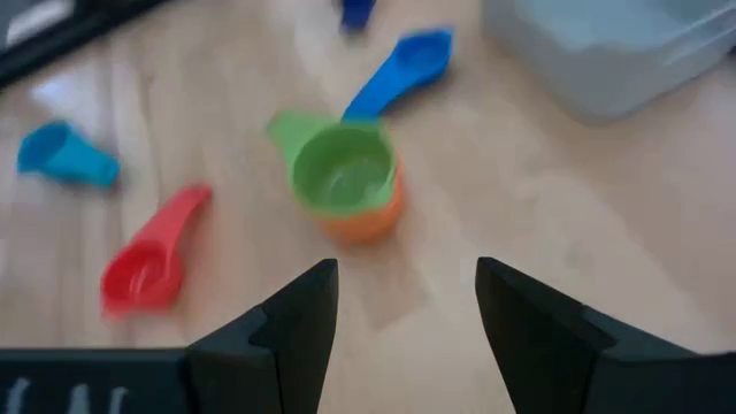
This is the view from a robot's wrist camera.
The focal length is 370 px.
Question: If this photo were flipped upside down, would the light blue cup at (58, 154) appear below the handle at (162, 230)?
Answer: Yes

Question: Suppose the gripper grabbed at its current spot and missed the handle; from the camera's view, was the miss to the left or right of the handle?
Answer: Right

